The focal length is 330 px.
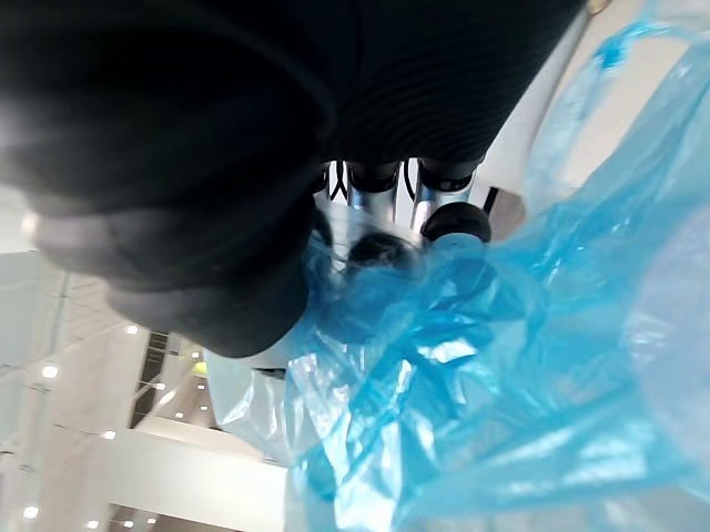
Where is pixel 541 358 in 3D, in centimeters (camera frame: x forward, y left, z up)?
(10.7, -6.3, -2.5)

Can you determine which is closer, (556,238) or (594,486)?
(594,486)

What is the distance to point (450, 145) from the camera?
0.07 metres

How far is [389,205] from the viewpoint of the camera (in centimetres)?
13.6

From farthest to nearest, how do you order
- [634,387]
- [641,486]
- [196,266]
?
[634,387] → [641,486] → [196,266]

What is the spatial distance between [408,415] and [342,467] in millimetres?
27

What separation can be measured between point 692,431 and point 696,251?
94 mm

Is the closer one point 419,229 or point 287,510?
point 287,510

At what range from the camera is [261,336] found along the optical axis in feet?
0.32

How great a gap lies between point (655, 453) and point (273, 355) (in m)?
0.12

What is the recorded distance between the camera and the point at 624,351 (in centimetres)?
15.2

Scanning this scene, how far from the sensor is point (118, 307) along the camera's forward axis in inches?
2.98

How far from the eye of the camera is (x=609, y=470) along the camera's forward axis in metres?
0.10

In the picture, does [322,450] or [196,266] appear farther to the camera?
[322,450]

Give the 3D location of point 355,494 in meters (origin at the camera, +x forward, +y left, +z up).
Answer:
(0.098, -0.003, -0.063)

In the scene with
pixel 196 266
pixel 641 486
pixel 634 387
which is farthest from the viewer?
pixel 634 387

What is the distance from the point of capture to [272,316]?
0.09 meters

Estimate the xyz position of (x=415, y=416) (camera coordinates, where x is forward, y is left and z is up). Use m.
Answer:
(0.099, -0.021, -0.040)

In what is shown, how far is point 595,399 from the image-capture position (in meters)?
0.11

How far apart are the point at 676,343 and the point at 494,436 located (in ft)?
0.42

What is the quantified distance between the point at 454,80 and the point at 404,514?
0.10 m

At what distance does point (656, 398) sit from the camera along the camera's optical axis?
0.476 ft

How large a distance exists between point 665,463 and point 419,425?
2.82 inches
